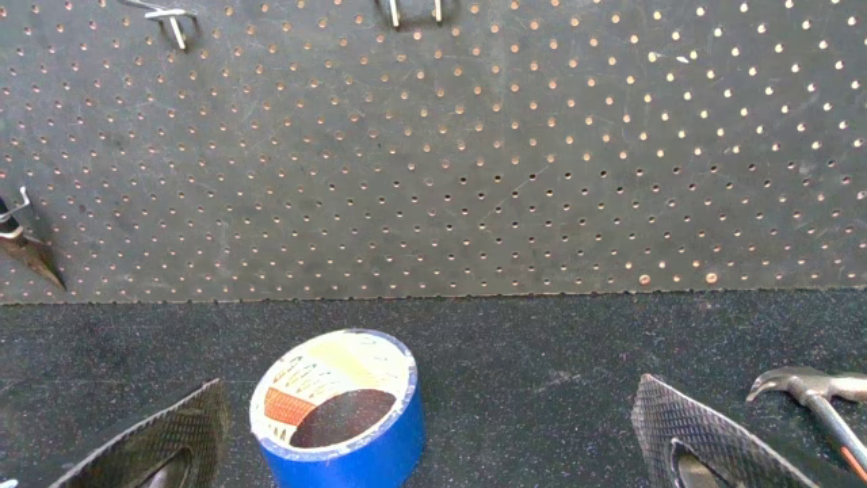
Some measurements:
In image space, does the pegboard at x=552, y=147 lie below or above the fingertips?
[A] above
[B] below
[A]
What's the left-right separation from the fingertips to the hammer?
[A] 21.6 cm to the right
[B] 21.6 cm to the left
[A]
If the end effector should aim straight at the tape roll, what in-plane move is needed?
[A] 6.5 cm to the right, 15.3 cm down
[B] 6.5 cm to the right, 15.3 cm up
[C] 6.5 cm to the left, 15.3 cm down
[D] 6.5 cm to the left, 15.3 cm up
[C]
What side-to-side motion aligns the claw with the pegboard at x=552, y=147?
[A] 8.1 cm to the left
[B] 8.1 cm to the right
[B]
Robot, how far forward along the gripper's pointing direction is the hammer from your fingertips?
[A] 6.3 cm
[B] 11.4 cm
[B]
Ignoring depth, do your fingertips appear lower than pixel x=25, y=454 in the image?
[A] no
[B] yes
[A]
